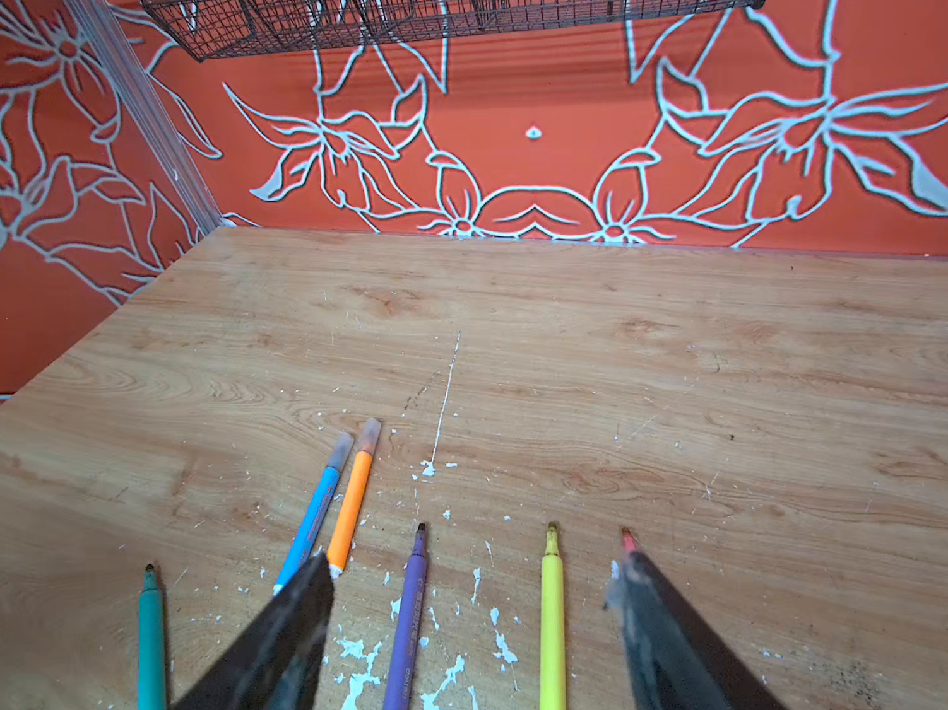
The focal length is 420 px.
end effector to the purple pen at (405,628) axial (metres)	0.112
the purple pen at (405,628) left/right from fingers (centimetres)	left 4.5
